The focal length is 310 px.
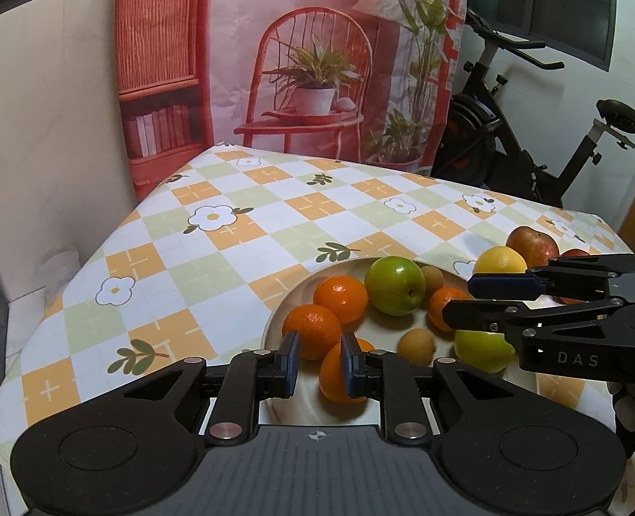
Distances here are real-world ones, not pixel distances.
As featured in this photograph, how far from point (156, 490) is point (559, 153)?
1.669 metres

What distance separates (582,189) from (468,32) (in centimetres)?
90.3

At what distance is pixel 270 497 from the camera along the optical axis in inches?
1.61

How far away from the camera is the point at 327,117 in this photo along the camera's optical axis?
896 mm

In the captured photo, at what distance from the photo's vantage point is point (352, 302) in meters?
0.216

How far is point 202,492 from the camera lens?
0.040 meters

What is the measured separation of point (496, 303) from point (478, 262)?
0.390ft

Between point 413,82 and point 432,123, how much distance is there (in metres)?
0.242

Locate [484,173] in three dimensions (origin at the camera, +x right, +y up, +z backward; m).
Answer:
(0.766, 0.392, -1.260)

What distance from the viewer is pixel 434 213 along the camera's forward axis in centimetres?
40.2

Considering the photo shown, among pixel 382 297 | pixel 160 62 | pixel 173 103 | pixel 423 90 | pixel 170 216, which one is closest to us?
pixel 382 297

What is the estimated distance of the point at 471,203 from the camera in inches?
17.45

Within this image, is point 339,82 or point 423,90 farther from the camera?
point 423,90

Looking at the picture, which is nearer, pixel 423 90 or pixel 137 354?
pixel 137 354

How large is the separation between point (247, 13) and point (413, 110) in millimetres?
751

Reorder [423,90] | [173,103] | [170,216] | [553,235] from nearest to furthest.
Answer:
[170,216] < [553,235] < [173,103] < [423,90]

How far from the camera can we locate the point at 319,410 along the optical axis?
175 mm

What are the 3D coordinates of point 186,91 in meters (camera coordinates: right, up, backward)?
(-0.299, 0.382, -0.602)

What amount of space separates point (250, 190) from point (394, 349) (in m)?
0.281

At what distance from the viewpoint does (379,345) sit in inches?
8.71

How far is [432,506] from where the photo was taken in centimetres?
3.7

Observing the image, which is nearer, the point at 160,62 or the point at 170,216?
the point at 170,216

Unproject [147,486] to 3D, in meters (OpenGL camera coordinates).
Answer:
(-0.030, -0.040, -0.038)
